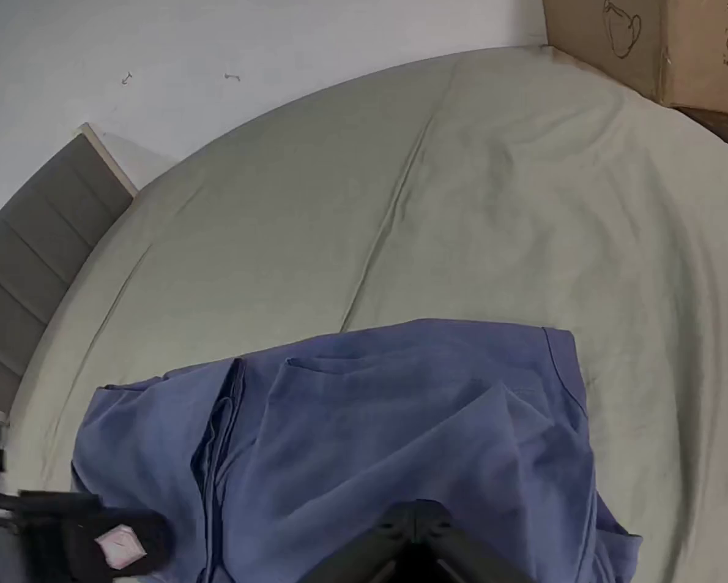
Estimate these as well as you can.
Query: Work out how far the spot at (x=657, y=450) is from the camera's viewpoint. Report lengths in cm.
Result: around 12.2 centimetres
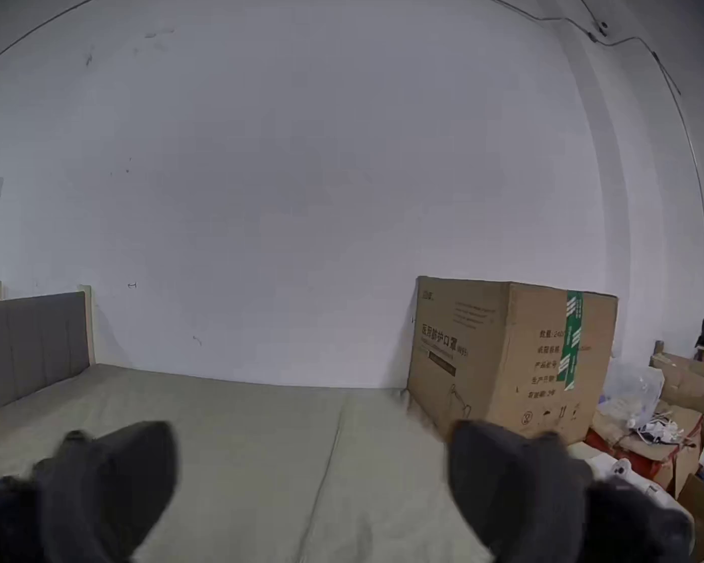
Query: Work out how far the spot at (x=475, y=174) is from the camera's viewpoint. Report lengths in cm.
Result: around 124.4 centimetres
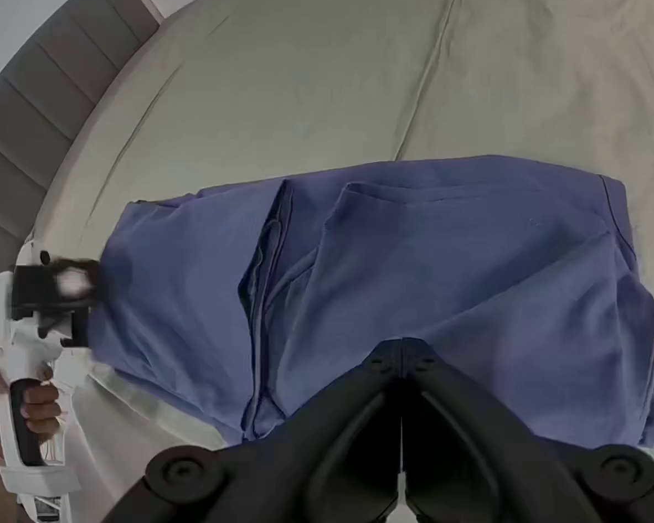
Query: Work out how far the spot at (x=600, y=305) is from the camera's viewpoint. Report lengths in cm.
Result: around 12.2 centimetres
